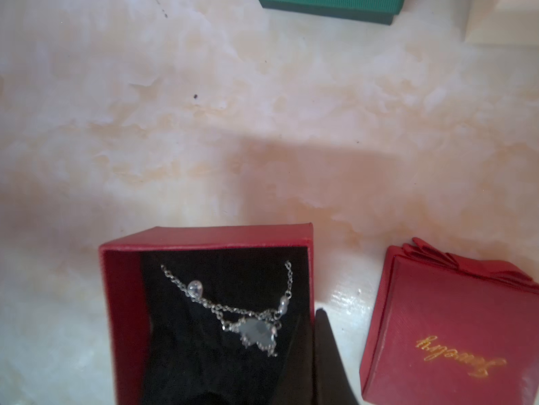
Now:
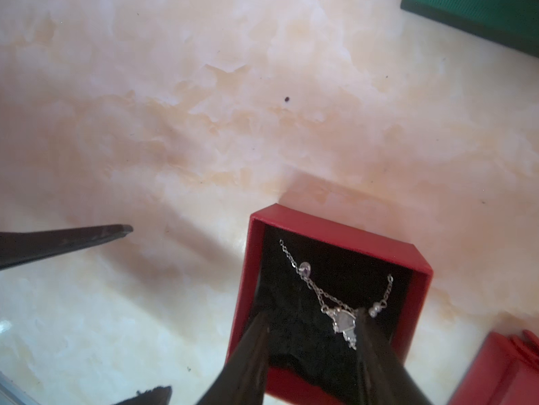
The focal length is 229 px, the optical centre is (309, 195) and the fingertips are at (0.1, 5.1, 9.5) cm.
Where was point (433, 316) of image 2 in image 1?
[343, 245]
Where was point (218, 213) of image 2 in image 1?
[159, 203]
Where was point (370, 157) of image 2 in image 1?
[267, 127]
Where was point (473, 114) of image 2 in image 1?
[334, 75]
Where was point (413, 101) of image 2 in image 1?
[289, 75]
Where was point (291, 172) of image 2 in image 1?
[210, 154]
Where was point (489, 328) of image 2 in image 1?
[388, 243]
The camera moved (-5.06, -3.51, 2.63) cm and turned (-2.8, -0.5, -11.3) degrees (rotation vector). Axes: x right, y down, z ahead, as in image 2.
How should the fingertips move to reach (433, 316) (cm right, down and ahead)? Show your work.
Same point in image 1: (343, 245)
Lens distortion: small
Without the rotation = (343, 245) rotated by (2.8, 0.5, 11.3) degrees = (335, 239)
Parallax in x = 335 - 433 = -98 px
Pixels from centre = 335 - 309 = 26 px
Depth = (focal length · move right - pixels from centre · move ahead) / parallax = (229 · (-5.06) - 26 · 2.63) / (-98) = (-1158.74 - 68.38) / (-98) = -1227.12 / (-98) = 12.5 cm
Right of the camera ≈ 6.7 cm
Down from the camera ≈ 6.2 cm
Offset = (right, down, depth) - fingertips = (6.7, 6.2, 12.5) - (0.1, 5.1, 9.5) = (6.6, 1.1, 3.0) cm
Would the fingertips close on that exact spot? no
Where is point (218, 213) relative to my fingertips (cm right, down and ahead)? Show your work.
Same point in image 1: (159, 203)
Lens distortion: small
Without the rotation = (159, 203) rotated by (2.8, 0.5, 11.3) degrees = (164, 163)
Parallax in x = 164 - 218 = -54 px
Pixels from centre = 164 - 309 = -145 px
Depth = (focal length · move right - pixels from centre · move ahead) / parallax = (229 · (-5.06) - (-145) · 2.63) / (-54) = (-1158.74 - (-381.35)) / (-54) = -777.39 / (-54) = 14.4 cm
Right of the camera = (x - centre x) · depth / focal length = (218 - 309) · 14.4 / 229 = -5.7 cm
Down from the camera = (y - centre y) · depth / focal length = (213 - 195) · 14.4 / 229 = 1.1 cm
Offset = (right, down, depth) - fingertips = (-5.7, 1.1, 14.4) - (0.1, 5.1, 9.5) = (-5.8, -4.0, 4.9) cm
Would the fingertips close on that exact spot? no
